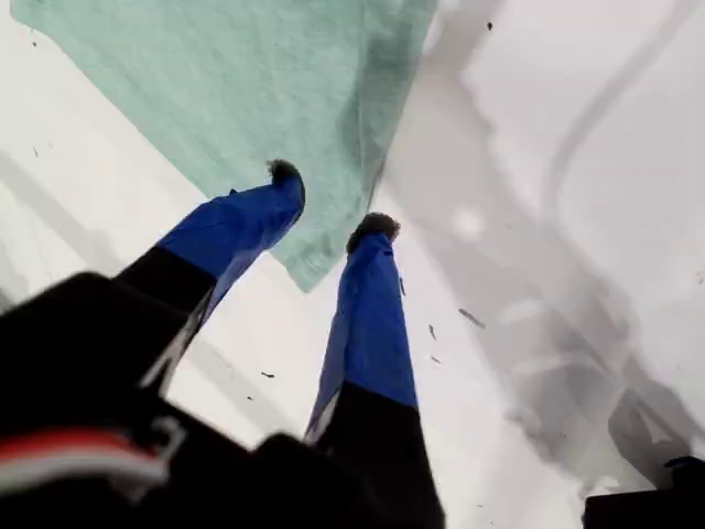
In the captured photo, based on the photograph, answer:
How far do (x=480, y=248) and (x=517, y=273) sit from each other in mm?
21

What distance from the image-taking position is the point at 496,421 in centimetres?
29.4

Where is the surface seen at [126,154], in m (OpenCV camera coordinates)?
(-0.148, -0.073, 0.362)

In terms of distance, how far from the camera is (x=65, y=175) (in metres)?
0.40

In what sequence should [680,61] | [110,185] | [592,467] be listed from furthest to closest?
[110,185] > [592,467] > [680,61]

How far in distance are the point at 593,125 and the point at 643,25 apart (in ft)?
0.12

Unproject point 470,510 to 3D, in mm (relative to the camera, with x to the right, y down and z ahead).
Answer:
(73, 147, 324)

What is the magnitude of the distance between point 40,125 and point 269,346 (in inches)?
9.11

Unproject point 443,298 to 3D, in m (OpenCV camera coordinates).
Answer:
(0.049, 0.017, 0.281)

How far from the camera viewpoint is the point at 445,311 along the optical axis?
11.17 inches

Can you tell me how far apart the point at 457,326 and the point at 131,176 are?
238 millimetres

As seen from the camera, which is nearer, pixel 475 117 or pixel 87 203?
pixel 475 117

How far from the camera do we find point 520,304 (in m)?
0.26

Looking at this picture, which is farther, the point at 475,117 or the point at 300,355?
the point at 300,355

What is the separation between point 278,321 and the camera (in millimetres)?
349

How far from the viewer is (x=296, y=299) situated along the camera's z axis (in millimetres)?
335

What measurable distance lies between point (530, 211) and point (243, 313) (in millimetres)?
201

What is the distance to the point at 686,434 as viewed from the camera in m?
0.24

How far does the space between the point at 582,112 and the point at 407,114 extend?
0.252ft

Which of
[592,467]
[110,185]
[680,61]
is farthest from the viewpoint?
[110,185]

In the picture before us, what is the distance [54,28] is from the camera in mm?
344

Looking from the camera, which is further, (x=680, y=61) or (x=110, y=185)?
(x=110, y=185)

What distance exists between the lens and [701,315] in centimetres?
22.0
